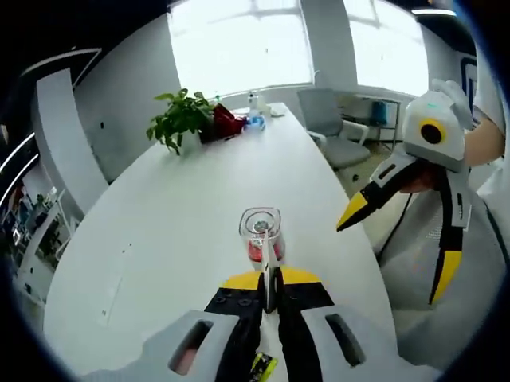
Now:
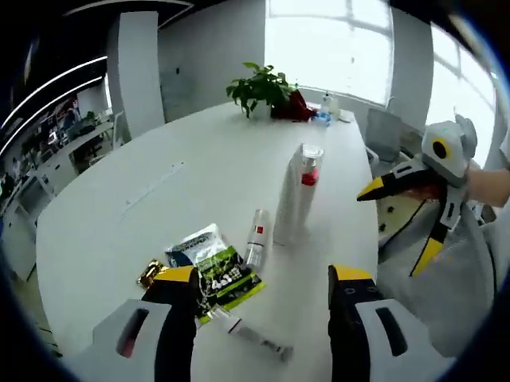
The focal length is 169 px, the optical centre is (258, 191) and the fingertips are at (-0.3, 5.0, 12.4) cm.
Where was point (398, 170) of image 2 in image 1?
[379, 176]
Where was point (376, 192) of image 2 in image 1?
[359, 213]
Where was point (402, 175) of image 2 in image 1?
[387, 180]
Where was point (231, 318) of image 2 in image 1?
out of view
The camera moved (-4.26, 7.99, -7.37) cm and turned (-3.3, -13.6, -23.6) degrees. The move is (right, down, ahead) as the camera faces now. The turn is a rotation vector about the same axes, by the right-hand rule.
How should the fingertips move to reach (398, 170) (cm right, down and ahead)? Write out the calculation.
Same point in image 1: (379, 176)
Lens distortion: too large to triangulate
Depth by eye ≈ 18.5 cm
Right of the camera ≈ 20.5 cm
Down from the camera ≈ -3.0 cm
Offset = (right, down, depth) - fingertips = (20.5, -3.0, 18.5) - (-0.3, 5.0, 12.4) = (20.8, -8.0, 6.1) cm
Is that point where the fingertips would close? no
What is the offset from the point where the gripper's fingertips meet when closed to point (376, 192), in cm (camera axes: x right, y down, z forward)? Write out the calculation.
Same point in image 1: (359, 213)
Lens distortion: too large to triangulate
Depth by eye ≈ 20.0 cm
Right of the camera ≈ 16.9 cm
Down from the camera ≈ 0.2 cm
Offset = (right, down, depth) - fingertips = (16.9, 0.2, 20.0) - (-0.3, 5.0, 12.4) = (17.2, -4.8, 7.6) cm
Is that point where the fingertips would close? no
